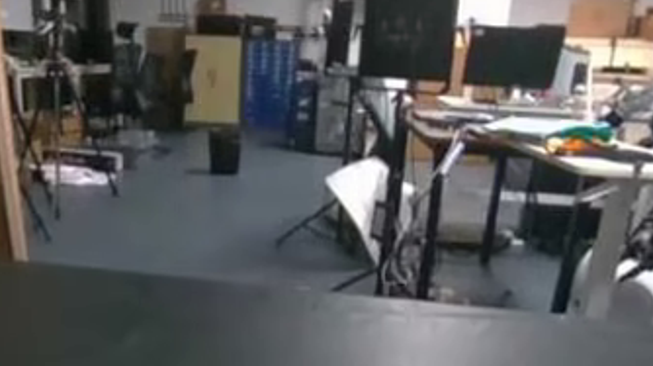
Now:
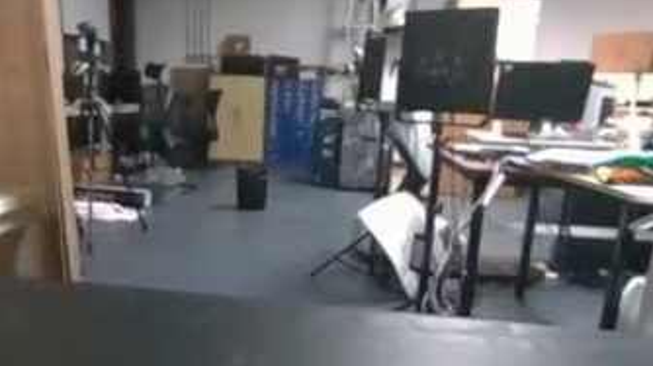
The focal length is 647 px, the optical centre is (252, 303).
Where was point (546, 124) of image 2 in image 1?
[516, 90]
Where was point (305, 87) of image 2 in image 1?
[282, 48]
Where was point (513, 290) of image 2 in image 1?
[478, 257]
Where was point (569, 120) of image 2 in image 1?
[540, 86]
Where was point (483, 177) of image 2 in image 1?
[443, 145]
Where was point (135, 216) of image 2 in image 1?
[106, 180]
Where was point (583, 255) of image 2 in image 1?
[549, 222]
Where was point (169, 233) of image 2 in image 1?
[139, 199]
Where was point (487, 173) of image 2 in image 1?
[447, 141]
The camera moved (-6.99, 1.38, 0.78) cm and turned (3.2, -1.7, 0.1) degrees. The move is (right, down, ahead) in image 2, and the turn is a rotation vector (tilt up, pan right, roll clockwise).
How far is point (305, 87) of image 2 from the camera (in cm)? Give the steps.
Match in image 1: (282, 48)
Lens distortion: small
With the camera's turn undone = (282, 48) rotated by (-3.2, 1.7, -0.1) degrees = (300, 88)
Shift in x = 300 − 305 = -5 px, too small to triangulate
Depth by eye ≈ 720.9 cm
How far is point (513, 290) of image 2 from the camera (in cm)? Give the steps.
Match in image 1: (478, 257)
Lens distortion: small
With the camera's turn undone = (478, 257) rotated by (-3.2, 1.7, -0.1) degrees = (499, 292)
Shift in x = 499 − 513 = -14 px
Pixels from centre = 499 − 252 = 247 px
Depth = (focal length × move right − pixels from centre × move ahead) / shift = (647 × (-6.99) − 247 × 0.78) / (-14) = (-4522.53 − 192.66) / (-14) = -4715.19 / (-14) = 336.8 cm
